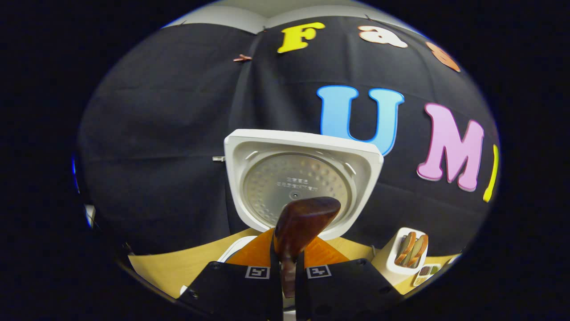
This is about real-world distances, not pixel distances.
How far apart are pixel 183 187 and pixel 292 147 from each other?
0.969 meters

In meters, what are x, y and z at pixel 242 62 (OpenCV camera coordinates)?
(-0.275, -0.723, 0.641)

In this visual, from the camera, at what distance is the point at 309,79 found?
1.641ft

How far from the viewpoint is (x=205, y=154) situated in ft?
2.552

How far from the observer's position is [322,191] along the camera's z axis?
0.711 feet

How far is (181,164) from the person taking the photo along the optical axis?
2.581 ft

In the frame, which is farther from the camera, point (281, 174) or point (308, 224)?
point (281, 174)

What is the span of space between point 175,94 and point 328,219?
105.8cm

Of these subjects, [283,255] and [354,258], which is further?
[354,258]

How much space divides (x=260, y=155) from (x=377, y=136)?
44.3cm

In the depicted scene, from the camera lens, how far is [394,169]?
0.391 m

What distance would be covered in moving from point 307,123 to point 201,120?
631mm

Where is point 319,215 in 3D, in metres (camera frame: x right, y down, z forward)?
(0.019, 0.033, 0.075)

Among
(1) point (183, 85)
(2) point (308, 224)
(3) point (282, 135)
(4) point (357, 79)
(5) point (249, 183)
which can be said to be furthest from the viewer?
(1) point (183, 85)

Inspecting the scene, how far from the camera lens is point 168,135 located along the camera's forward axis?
67.2 centimetres

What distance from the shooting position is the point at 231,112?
0.712m

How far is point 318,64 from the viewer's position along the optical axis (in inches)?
18.16

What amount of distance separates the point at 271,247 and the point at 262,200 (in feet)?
0.531

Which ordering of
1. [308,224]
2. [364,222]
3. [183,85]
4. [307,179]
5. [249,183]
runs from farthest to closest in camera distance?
[183,85], [364,222], [249,183], [307,179], [308,224]

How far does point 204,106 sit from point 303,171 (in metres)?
0.806

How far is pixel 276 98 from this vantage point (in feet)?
1.948

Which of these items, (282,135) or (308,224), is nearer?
(308,224)

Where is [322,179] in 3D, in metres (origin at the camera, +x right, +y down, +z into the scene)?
(0.054, 0.025, 0.209)
